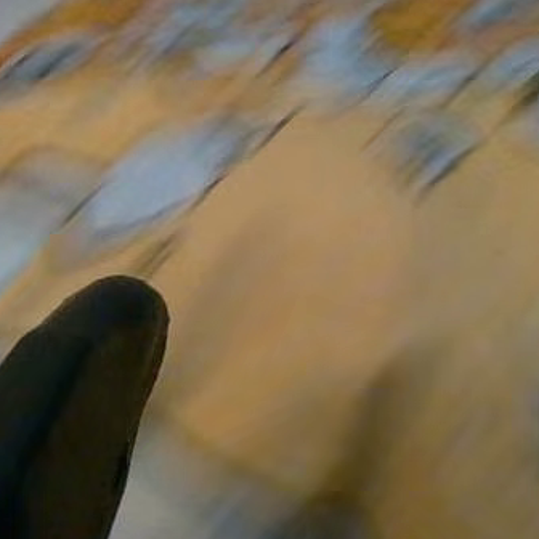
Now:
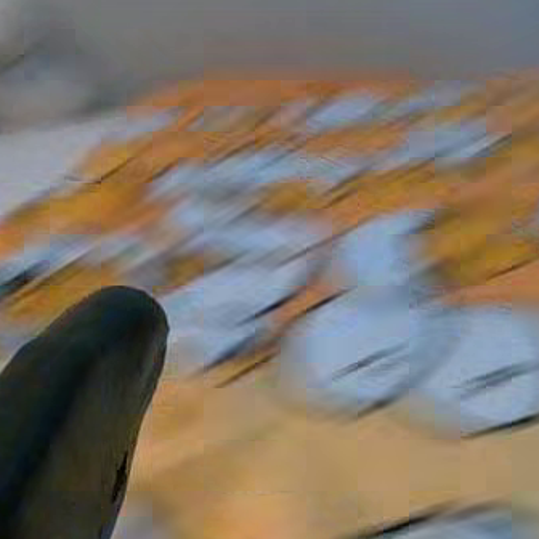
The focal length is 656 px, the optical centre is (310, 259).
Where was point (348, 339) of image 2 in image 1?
[331, 66]
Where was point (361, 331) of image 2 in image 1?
[339, 63]
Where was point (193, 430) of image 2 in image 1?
[249, 78]
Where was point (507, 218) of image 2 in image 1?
[437, 11]
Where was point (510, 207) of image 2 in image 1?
[439, 5]
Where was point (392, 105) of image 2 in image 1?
out of view
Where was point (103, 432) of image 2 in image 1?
on the gripper
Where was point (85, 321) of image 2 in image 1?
on the gripper
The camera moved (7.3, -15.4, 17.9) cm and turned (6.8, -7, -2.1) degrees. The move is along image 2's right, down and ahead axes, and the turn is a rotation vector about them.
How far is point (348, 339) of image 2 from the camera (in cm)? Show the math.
In image 1: (331, 66)
Lens distortion: small
Corrected for the turn = (331, 66) rotated by (-6.8, 7, 2.1) degrees = (416, 149)
Disparity in y = 149 − 339 = -190 px
Pixels from centre = 149 − 259 = -110 px
Depth = (focal length × move down − pixels from centre × move ahead) / disparity = (656 × (-15.4) − (-110) × 17.9) / (-190) = (-10102.4 − (-1969)) / (-190) = -8133.4 / (-190) = 42.8 cm
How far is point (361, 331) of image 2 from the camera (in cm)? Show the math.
In image 1: (339, 63)
Lens distortion: small
Corrected for the turn = (339, 63) rotated by (-6.8, 7, 2.1) degrees = (424, 146)
Disparity in y = 146 − 331 = -185 px
Pixels from centre = 146 − 259 = -113 px
Depth = (focal length × move down − pixels from centre × move ahead) / disparity = (656 × (-15.4) − (-113) × 17.9) / (-185) = (-10102.4 − (-2022.7)) / (-185) = -8079.7 / (-185) = 43.7 cm
